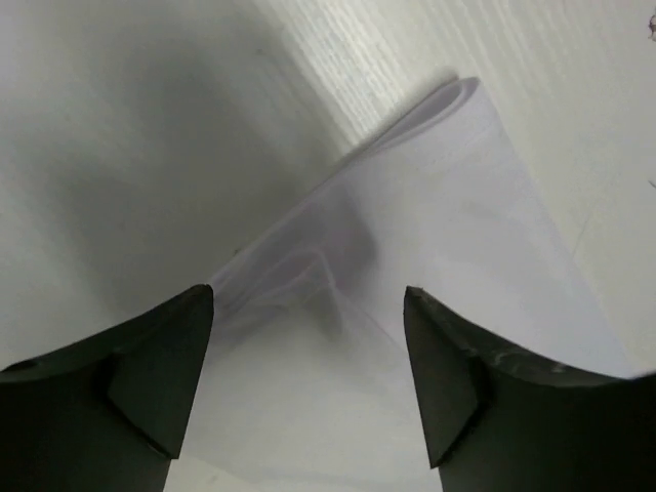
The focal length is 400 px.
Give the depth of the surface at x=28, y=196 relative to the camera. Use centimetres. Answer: Approximately 14.6 cm.
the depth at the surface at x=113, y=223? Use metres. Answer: Approximately 0.155 m.
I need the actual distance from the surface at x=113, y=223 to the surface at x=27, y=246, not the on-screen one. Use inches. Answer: Approximately 1.4 in.
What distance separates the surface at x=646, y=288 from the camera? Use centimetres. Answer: Approximately 21.1 cm.
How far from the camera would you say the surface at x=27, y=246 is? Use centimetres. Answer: Approximately 15.4 cm.
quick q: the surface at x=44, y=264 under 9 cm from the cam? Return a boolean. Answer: False
